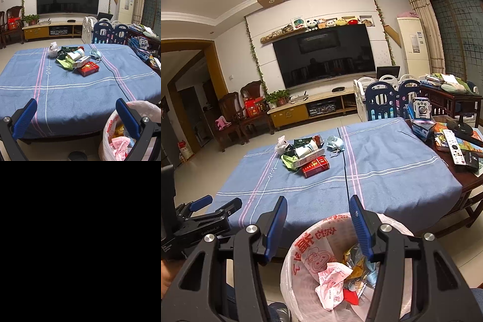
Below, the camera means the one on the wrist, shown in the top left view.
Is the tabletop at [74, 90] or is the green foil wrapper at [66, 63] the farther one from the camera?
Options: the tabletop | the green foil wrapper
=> the green foil wrapper
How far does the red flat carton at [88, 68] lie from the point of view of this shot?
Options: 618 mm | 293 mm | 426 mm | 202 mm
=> 426 mm
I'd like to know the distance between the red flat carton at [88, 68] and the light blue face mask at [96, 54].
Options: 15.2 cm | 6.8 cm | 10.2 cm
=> 15.2 cm
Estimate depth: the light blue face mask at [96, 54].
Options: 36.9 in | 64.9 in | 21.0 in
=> 21.0 in
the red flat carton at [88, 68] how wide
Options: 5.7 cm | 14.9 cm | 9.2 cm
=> 5.7 cm
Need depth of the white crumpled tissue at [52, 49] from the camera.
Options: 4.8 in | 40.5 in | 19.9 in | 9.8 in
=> 19.9 in
